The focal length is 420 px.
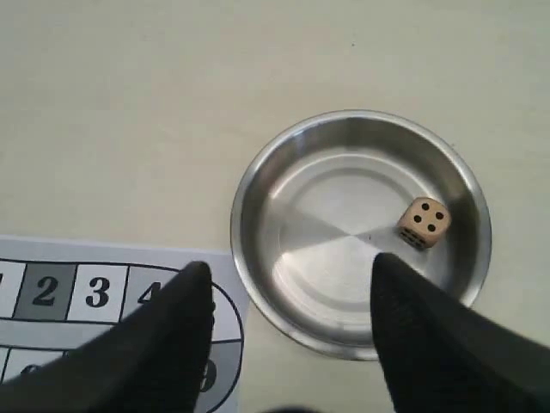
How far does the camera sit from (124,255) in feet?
1.171

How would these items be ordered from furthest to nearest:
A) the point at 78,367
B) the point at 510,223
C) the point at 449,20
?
the point at 449,20 → the point at 510,223 → the point at 78,367

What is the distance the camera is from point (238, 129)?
1.270ft

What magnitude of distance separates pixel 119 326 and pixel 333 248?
269 millimetres

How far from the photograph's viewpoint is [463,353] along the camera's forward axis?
6.7cm

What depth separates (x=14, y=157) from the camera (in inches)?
15.87

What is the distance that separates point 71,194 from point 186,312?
0.334 metres

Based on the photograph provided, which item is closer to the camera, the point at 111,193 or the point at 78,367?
the point at 78,367

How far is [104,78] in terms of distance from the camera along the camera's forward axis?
42.4 cm

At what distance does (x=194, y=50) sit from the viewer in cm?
42.5

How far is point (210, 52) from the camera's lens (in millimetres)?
422

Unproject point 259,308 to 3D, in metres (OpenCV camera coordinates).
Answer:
(-0.010, 0.080, 0.285)

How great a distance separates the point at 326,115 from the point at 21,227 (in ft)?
0.929

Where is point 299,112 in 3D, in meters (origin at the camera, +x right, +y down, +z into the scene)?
(0.023, -0.071, 0.387)

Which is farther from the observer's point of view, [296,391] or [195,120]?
[195,120]

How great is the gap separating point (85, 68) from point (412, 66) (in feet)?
1.051

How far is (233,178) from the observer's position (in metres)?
0.371

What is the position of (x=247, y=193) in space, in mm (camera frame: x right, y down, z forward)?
(-19, 3, 314)

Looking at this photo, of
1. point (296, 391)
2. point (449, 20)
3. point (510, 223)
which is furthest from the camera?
point (449, 20)

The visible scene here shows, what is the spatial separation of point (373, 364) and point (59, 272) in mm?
263

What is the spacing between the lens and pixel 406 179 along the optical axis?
0.350 m

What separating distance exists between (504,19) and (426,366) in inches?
16.22

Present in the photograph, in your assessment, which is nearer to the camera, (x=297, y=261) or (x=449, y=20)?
(x=297, y=261)
